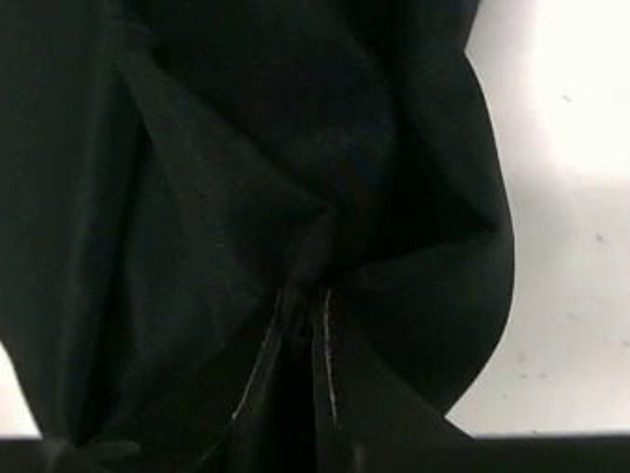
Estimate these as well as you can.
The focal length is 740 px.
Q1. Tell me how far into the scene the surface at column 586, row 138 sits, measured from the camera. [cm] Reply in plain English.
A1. From the viewpoint of this photo, the surface at column 586, row 138 is 20.4 cm away.

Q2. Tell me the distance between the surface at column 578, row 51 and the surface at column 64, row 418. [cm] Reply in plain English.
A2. A straight line from the surface at column 578, row 51 to the surface at column 64, row 418 would be 21.9 cm long.

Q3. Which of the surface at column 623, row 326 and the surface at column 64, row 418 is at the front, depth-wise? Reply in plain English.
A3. In this photo, of the surface at column 623, row 326 and the surface at column 64, row 418, the one closer to the camera is the surface at column 623, row 326.

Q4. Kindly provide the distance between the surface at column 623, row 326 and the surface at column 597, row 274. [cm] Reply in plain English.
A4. Measured point to point, the surface at column 623, row 326 and the surface at column 597, row 274 are 1.6 cm apart.

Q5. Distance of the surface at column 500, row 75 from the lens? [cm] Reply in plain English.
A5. In this image, the depth of the surface at column 500, row 75 is roughly 21.2 cm.

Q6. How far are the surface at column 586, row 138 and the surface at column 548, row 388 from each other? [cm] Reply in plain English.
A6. The actual distance between the surface at column 586, row 138 and the surface at column 548, row 388 is close to 7.4 cm.

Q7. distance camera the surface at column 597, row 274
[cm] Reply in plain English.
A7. Seen from the camera, the surface at column 597, row 274 lies at a depth of 20.8 cm.

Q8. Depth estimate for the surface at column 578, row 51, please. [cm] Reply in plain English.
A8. The surface at column 578, row 51 sits 20.1 cm from the camera.

